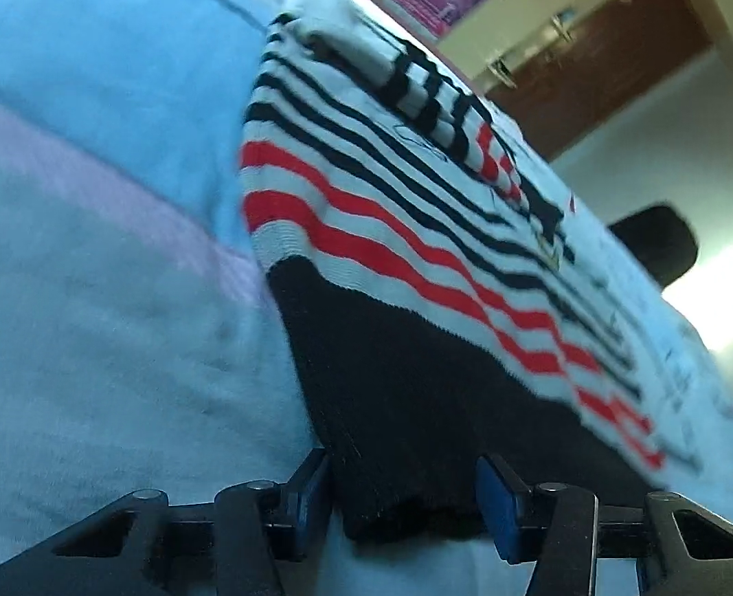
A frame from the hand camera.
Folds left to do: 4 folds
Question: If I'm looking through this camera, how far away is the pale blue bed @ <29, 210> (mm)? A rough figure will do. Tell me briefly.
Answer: It's roughly 126 mm from the lens.

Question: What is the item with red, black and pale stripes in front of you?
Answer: It is a striped knitted garment that looks like a sweater.

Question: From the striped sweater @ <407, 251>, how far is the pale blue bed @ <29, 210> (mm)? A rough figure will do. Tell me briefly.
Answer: About 188 mm.

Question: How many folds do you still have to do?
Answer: I still have 4 folds to do.

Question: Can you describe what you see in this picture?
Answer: A striped knitted garment with a black band lies on a blue sheet in front of my two gripper fingers, with a brown door in the background.

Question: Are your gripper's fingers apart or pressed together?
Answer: Apart

